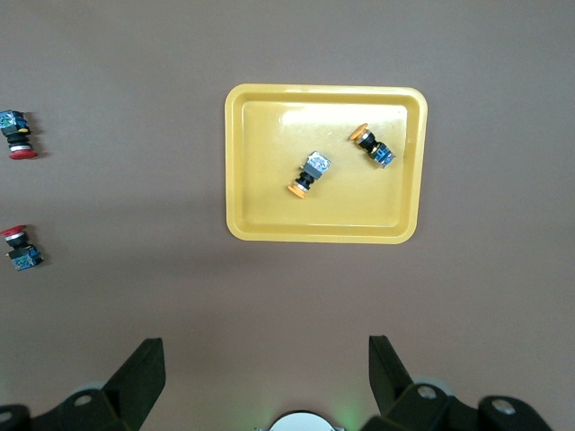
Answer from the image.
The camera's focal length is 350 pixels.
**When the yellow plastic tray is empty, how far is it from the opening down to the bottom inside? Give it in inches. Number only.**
1.0

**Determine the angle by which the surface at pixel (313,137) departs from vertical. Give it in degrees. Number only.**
90

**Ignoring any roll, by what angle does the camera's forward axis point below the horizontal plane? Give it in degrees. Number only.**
78

